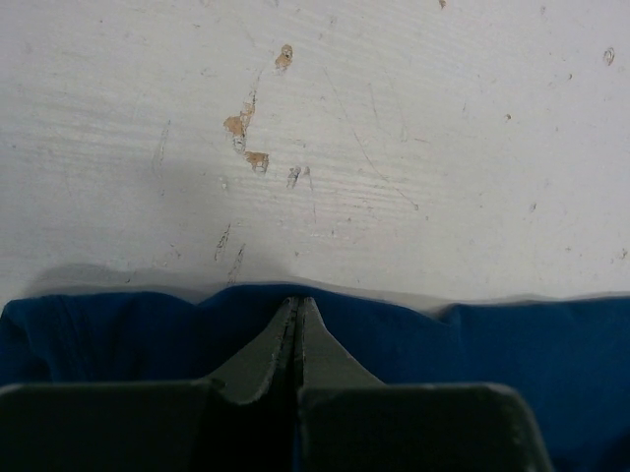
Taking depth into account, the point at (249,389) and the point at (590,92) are 21.1cm apart.
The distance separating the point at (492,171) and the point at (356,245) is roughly 7.4cm.
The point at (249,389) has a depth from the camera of 6.9cm.
